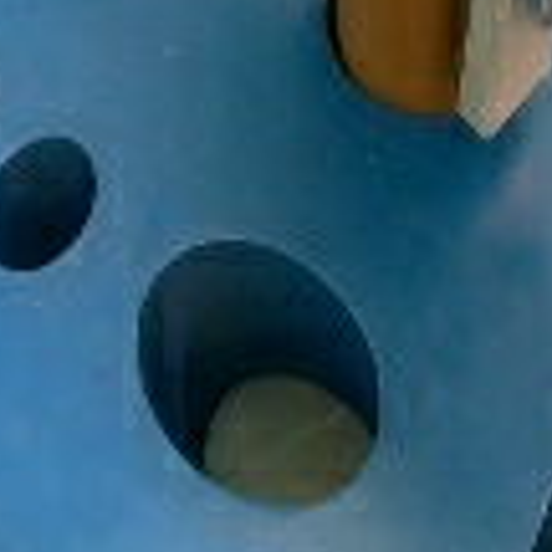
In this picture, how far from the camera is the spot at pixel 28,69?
7.0 inches
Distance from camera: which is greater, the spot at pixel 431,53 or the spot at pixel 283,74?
The spot at pixel 283,74
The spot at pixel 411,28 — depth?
5.5 inches
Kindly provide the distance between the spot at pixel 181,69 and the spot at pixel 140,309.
1.6 inches
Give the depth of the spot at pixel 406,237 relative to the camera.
5.9 inches
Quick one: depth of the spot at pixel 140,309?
6.0 inches
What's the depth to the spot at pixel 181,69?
6.6 inches
